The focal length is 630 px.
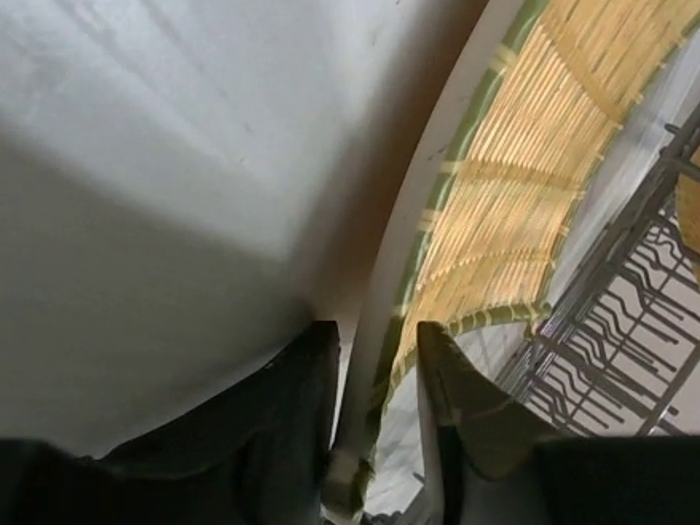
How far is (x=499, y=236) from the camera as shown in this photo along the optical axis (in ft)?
0.617

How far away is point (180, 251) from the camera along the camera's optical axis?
9.4 centimetres

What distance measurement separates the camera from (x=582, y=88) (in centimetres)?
17.0

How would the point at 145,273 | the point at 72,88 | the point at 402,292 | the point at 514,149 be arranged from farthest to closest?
the point at 514,149 → the point at 402,292 → the point at 145,273 → the point at 72,88

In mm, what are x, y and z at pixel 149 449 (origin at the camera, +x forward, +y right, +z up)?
(74, -23, -22)

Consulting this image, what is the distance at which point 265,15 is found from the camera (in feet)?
0.258

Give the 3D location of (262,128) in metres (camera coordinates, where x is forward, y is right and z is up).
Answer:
(0.092, -0.012, 0.019)

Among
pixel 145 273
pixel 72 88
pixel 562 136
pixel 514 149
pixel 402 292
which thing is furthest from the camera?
pixel 562 136

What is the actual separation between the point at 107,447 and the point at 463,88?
0.089 metres

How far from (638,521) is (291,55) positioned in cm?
7.4

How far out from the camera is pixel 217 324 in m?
0.115

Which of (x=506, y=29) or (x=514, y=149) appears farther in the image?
(x=514, y=149)

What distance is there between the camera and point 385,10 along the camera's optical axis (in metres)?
0.098

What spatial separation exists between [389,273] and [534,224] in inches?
3.91

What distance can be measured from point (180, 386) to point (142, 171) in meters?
0.053

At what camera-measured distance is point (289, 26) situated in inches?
3.27

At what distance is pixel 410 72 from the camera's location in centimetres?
11.6

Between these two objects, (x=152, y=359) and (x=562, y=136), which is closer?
(x=152, y=359)

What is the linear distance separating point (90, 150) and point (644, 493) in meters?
0.063

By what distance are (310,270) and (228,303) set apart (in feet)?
0.078

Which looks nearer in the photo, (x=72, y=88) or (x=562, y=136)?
(x=72, y=88)

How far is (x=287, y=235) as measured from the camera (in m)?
0.116

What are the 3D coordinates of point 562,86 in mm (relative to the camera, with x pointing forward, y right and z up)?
(159, 56, 46)
